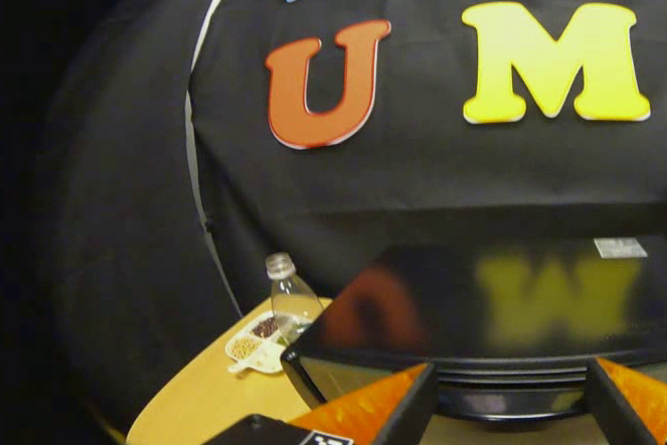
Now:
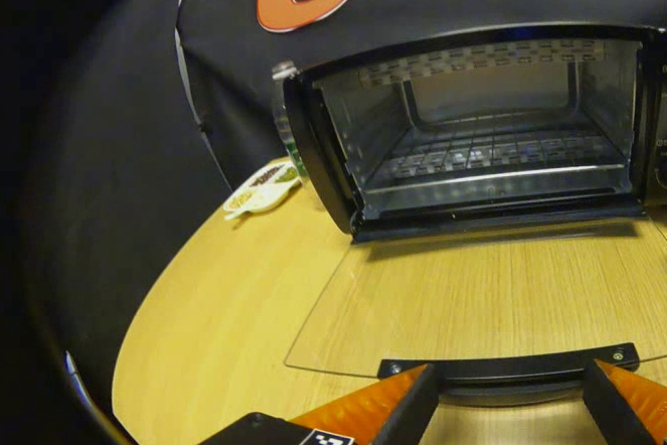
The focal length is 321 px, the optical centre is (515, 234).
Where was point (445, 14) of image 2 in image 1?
[469, 166]
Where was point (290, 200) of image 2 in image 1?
hidden
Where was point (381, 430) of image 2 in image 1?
on the gripper
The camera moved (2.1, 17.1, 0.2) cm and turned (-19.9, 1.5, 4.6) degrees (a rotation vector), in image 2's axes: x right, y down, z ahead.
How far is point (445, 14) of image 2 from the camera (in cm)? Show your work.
Match in image 1: (469, 166)
Lens distortion: too large to triangulate
Depth ~ 46.3 cm
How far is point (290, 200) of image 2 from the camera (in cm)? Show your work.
Match in image 1: hidden, so can't triangulate
Depth ~ 37.7 cm
